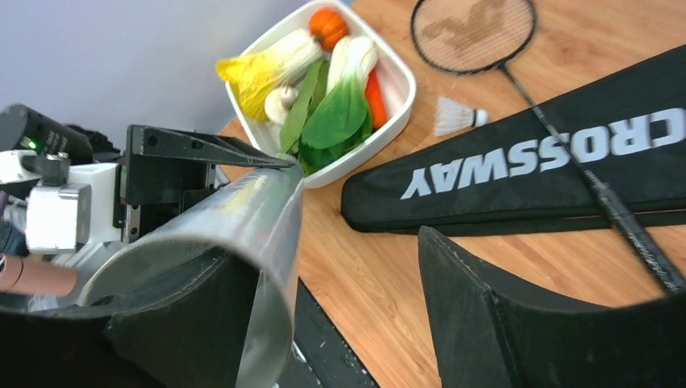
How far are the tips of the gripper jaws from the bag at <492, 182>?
The gap is 409 millimeters.
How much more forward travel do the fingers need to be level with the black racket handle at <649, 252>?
113 millimeters more.
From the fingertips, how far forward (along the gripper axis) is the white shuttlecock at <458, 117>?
About 339 millimeters, forward only.
